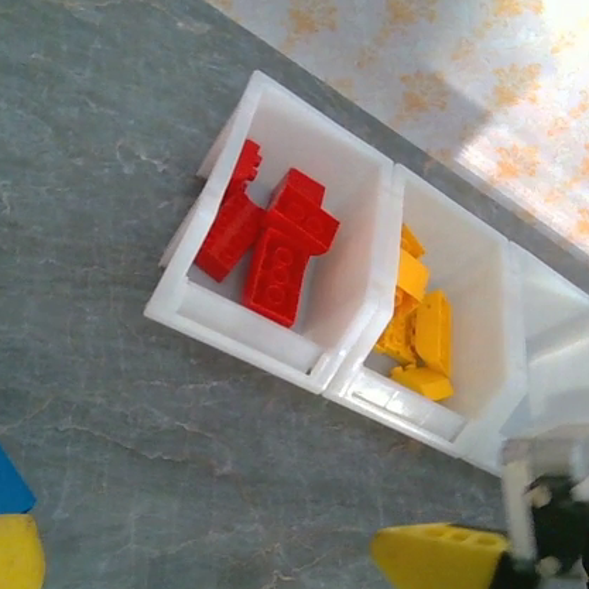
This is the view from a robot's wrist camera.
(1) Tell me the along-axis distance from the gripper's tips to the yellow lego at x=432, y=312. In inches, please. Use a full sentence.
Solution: The along-axis distance from the fingertips to the yellow lego at x=432, y=312 works out to 12.8 inches.
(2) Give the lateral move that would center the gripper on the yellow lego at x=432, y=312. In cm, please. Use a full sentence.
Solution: To line the gripper up with the yellow lego at x=432, y=312, it needs to move 9.4 centimetres to the right.
